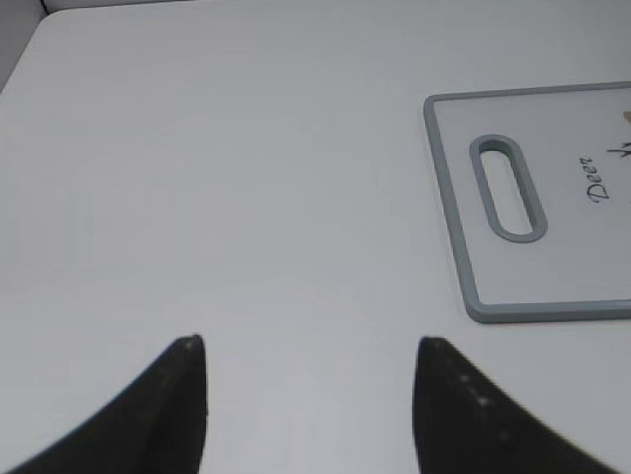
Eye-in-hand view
nearer the camera? pixel x=378, y=205 or pixel x=461, y=366
=> Pixel x=461, y=366.
nearer the camera? pixel x=89, y=138 or pixel x=468, y=348
=> Pixel x=468, y=348.
nearer the camera? pixel x=66, y=395 or pixel x=377, y=166
=> Pixel x=66, y=395.
Guess how far pixel x=56, y=364 is from the lens.
=> I'd estimate 383 mm.
